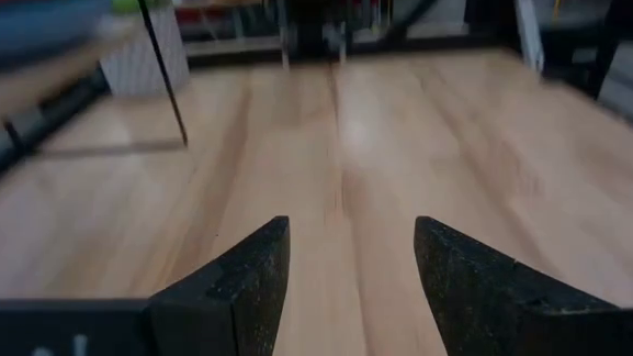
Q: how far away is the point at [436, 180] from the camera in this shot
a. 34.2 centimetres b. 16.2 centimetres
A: a.
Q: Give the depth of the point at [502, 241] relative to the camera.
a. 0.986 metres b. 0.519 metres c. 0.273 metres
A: c.
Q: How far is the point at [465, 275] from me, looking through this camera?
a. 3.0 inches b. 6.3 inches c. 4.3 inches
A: a.
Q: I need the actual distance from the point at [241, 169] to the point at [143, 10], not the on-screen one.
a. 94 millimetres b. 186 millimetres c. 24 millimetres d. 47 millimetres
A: b.
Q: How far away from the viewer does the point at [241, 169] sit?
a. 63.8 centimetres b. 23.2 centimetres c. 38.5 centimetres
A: c.
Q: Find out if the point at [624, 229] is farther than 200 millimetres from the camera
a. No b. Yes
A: b.
